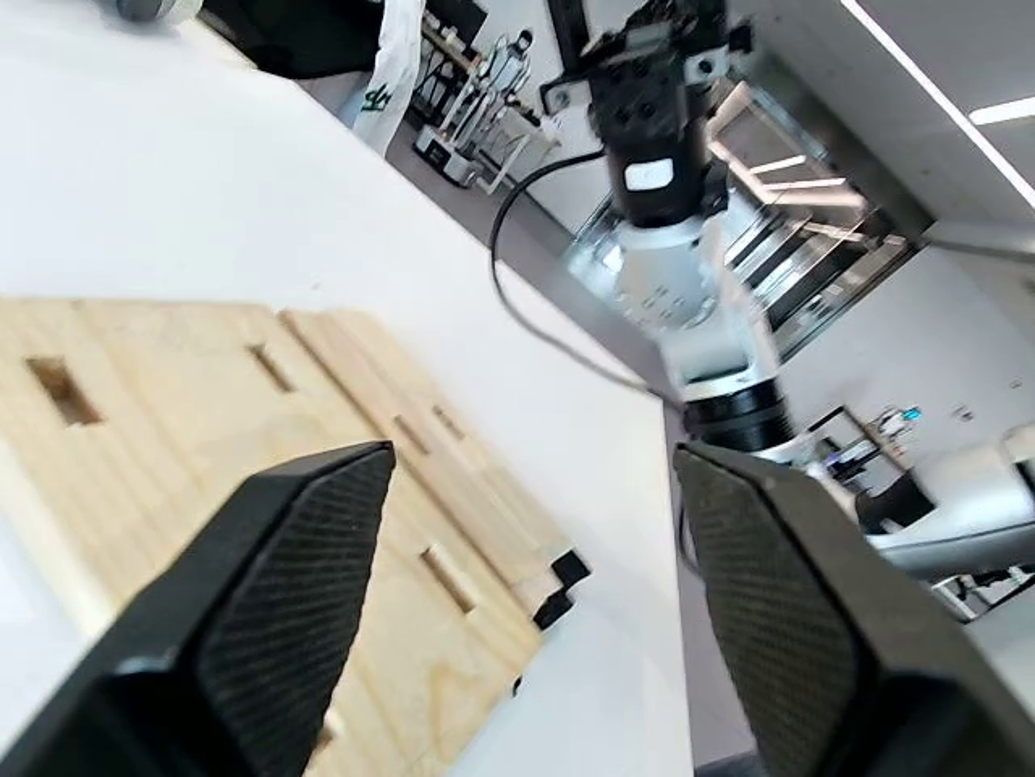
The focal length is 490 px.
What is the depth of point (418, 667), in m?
0.194
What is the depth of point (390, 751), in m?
0.169
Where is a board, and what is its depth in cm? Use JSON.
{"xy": [458, 468], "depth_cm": 29.3}
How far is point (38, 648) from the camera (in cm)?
13.8
